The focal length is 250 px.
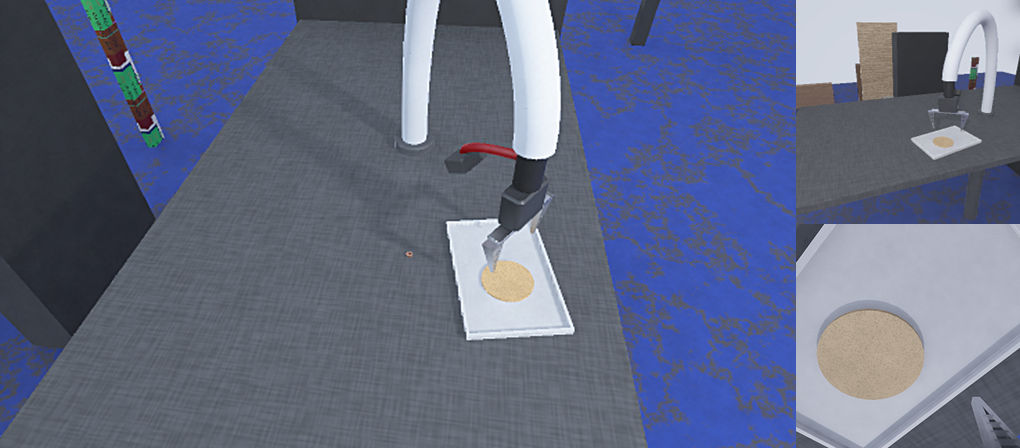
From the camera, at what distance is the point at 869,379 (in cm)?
21.1

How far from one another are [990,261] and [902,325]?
77 millimetres

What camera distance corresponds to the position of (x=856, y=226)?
157 millimetres

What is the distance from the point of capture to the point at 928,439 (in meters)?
0.26

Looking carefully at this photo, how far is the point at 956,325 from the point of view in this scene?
0.640 feet

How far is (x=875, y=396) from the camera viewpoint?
220 mm

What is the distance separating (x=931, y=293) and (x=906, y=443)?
16.9 centimetres

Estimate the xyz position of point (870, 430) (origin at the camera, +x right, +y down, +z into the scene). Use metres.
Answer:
(-0.038, 0.095, 0.246)

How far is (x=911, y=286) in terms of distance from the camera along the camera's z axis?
17.8 cm

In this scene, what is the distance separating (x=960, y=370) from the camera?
0.22 metres

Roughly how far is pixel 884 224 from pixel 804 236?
0.174 feet

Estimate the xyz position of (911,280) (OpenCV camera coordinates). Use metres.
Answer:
(0.002, -0.040, 0.176)

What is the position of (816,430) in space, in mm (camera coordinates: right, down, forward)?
(-91, 93, 242)

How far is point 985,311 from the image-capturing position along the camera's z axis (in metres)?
0.19

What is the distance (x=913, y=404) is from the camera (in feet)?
0.76

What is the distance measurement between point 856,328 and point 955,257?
8.9 cm
